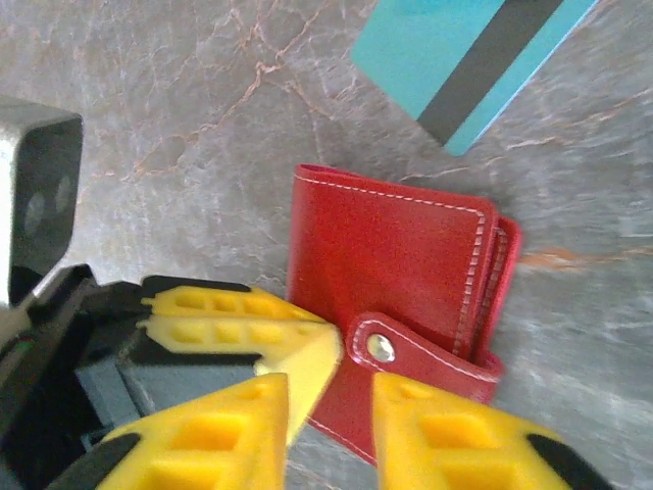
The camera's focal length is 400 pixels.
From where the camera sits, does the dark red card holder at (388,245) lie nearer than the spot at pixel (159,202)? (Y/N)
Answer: Y
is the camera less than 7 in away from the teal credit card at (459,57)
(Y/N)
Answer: Y
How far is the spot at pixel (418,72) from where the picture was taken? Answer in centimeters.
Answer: 12.2
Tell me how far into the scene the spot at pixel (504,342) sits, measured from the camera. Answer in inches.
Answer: 4.7
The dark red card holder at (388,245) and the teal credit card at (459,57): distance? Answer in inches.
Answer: 2.3
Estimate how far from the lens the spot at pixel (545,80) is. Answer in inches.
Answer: 4.0
